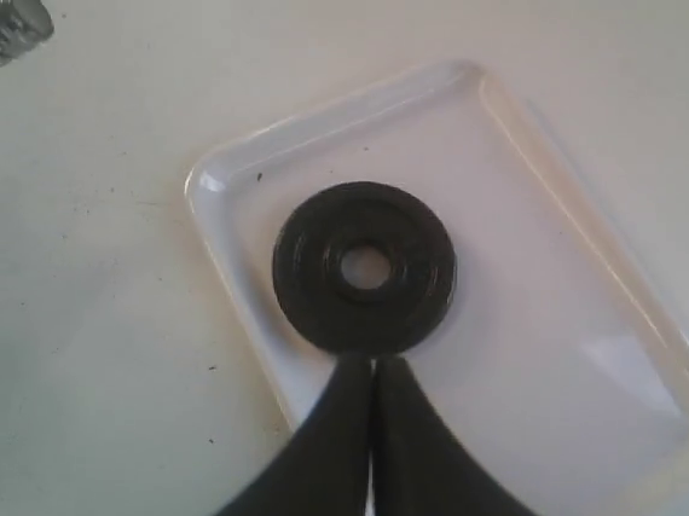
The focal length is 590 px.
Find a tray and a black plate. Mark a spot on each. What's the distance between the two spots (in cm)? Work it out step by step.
Tray: at (603, 364), depth: about 28.4 cm
Black plate: at (364, 267), depth: about 29.3 cm
Offset across the image: about 12.3 cm
Depth offset = 29.3 - 28.4 = 0.9 cm
Total distance = sqrt(offset across the image^2 + depth offset^2) = sqrt(12.3^2 + 0.9^2) = 12.3 cm
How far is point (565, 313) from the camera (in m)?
0.292
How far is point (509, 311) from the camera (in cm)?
29.0
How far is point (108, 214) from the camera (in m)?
0.313
